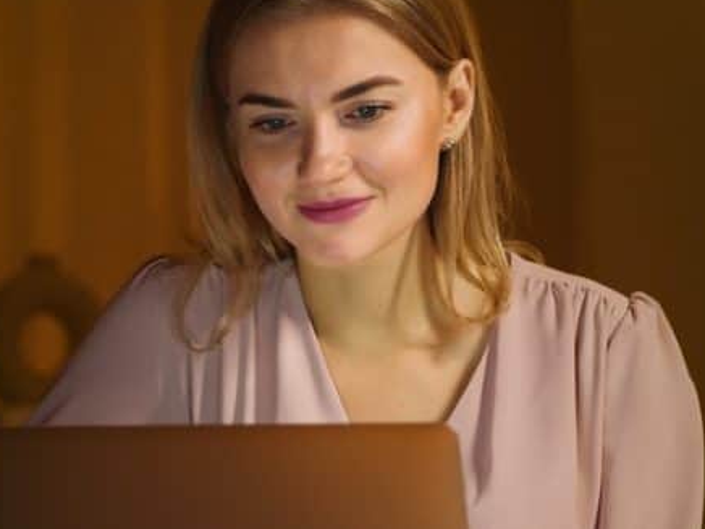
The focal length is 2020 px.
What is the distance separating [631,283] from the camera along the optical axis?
4565mm

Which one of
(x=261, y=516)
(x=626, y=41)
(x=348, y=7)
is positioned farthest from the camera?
(x=626, y=41)

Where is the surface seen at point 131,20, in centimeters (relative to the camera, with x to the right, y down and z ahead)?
(-58, -64, 540)

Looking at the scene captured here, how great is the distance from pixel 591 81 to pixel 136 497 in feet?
11.5

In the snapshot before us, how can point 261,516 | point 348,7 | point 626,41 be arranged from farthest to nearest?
point 626,41
point 348,7
point 261,516

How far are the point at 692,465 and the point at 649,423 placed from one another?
0.05m

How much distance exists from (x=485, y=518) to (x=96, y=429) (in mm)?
437

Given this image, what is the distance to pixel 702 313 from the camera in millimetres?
4438

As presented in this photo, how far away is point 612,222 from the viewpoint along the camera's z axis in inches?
181

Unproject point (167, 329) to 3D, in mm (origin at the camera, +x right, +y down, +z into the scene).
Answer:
(-154, 54, 1682)

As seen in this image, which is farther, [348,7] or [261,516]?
[348,7]

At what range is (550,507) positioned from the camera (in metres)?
1.59

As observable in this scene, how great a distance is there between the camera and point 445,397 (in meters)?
1.66

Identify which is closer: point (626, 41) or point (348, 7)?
point (348, 7)

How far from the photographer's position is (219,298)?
1.70 meters

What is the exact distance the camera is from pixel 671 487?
63.2 inches

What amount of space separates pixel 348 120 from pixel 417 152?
0.06 meters

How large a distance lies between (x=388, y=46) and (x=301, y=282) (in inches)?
9.1

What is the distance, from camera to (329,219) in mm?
1596

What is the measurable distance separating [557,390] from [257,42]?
37cm

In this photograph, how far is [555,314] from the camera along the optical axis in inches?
66.3

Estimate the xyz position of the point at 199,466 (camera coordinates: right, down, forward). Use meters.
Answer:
(-0.09, 0.12, 1.22)

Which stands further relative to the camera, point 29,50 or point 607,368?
point 29,50
